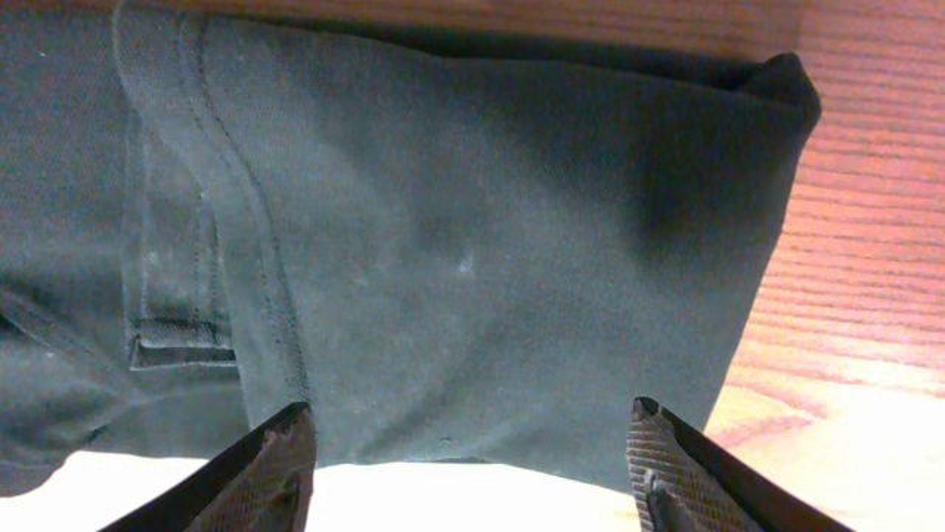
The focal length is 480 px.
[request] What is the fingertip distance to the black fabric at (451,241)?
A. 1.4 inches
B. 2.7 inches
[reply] B. 2.7 inches
